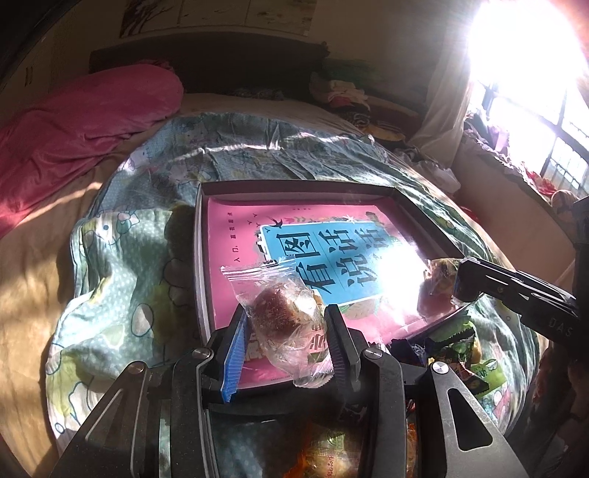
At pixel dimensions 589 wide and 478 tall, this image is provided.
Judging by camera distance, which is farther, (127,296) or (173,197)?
(173,197)

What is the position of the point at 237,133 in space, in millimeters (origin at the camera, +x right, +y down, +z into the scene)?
(-124, -283, 480)

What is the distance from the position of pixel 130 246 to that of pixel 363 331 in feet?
0.75

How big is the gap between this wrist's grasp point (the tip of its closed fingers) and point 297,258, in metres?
0.10

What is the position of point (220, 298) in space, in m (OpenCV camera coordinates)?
(-0.056, 0.037, 0.174)

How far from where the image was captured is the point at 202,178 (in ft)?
0.99

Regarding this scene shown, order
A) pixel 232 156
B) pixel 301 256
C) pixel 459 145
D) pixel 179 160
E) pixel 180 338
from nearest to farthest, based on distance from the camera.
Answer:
1. pixel 180 338
2. pixel 301 256
3. pixel 179 160
4. pixel 232 156
5. pixel 459 145

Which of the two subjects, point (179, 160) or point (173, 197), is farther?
point (179, 160)

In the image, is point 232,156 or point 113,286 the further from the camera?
point 232,156

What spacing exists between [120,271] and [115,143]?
0.49 meters

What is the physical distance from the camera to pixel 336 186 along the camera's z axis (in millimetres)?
313

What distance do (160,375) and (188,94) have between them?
1.82 metres

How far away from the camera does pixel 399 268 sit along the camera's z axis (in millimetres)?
238

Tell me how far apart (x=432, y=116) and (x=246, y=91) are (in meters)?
1.46

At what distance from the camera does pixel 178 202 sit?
0.810 feet

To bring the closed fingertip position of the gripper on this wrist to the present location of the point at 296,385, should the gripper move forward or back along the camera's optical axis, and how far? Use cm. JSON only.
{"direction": "back", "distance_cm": 2.2}

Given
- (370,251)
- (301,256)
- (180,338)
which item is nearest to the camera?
(180,338)

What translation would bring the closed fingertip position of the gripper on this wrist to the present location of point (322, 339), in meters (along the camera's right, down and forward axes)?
(0.017, 0.011, -0.019)

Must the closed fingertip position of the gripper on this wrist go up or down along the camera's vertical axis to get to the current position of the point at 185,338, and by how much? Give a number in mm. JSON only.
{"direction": "down", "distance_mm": 26}

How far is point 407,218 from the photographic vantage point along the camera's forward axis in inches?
12.53

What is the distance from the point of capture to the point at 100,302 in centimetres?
13.2

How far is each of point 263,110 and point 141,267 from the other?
1.00m

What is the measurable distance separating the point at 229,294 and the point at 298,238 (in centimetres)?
10.2

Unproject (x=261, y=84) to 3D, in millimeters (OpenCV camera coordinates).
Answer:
(-231, -1355, 1466)

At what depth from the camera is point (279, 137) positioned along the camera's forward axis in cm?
49.7

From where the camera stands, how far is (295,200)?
298 millimetres

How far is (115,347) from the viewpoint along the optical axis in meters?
0.11
